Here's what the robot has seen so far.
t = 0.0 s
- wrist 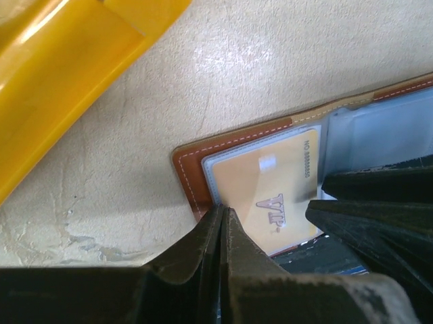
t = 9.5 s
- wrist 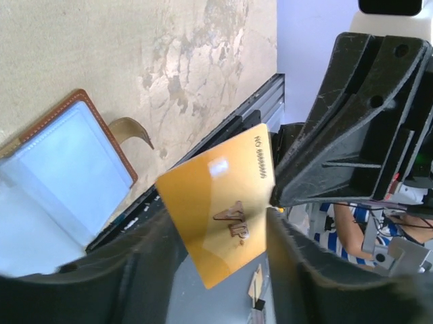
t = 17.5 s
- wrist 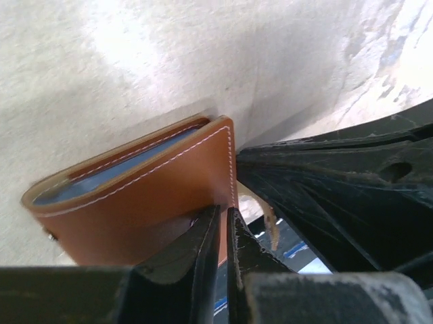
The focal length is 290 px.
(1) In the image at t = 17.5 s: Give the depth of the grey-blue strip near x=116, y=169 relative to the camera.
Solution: 11.0 centimeters
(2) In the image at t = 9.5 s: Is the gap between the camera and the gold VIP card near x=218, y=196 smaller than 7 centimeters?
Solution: no
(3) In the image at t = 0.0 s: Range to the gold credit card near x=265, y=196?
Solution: 15.4 centimeters
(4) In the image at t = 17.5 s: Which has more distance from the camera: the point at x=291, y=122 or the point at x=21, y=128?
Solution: the point at x=291, y=122
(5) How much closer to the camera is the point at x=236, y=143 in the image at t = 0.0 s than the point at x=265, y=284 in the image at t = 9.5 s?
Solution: 66.9 centimeters
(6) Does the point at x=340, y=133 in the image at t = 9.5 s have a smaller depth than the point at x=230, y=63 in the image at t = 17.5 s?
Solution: no
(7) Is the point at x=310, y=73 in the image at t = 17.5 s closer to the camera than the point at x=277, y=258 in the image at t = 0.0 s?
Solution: yes
